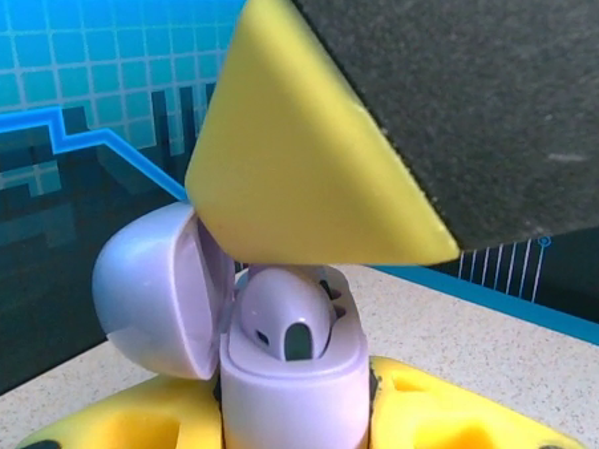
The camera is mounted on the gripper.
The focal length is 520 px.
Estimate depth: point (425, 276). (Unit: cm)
81.8 cm
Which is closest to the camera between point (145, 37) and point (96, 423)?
point (96, 423)
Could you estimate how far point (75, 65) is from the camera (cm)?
53.9 cm
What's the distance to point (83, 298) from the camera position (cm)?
61.5 cm
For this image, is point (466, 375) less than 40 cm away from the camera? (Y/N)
N
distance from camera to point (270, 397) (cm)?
6.8 cm
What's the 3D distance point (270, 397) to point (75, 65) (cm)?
56.1 cm
